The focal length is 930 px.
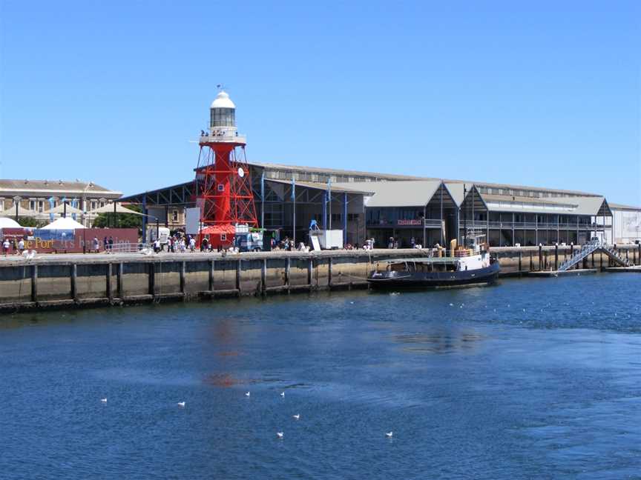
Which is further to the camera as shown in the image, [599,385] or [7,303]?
[7,303]

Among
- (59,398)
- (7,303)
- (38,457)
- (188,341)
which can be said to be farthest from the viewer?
(7,303)

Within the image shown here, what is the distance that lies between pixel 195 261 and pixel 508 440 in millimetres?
44730

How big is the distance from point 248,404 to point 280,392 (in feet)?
6.68

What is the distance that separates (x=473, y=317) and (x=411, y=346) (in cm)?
1429

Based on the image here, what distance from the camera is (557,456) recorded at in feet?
89.9

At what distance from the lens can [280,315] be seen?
5981cm

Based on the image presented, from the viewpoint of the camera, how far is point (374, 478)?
25.6 meters

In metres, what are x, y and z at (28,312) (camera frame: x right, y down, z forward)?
(-18.43, 4.57, 58.56)

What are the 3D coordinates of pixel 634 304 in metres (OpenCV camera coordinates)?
(23.35, 4.82, 68.94)

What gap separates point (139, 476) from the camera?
84.7 feet

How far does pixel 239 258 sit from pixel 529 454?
4825 cm

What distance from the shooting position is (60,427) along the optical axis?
30.4m

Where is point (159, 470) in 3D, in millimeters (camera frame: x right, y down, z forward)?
(-4585, 6546, 26359)

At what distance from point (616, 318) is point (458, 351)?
18487 mm

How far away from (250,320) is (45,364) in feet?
60.8

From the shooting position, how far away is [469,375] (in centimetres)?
3869

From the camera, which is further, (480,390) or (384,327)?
(384,327)

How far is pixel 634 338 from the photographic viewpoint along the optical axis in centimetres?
4994

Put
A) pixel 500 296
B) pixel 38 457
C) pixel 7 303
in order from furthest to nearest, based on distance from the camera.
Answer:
pixel 500 296
pixel 7 303
pixel 38 457

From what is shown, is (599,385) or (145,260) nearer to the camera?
(599,385)

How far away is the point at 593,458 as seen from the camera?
1072 inches

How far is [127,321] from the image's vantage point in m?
55.2
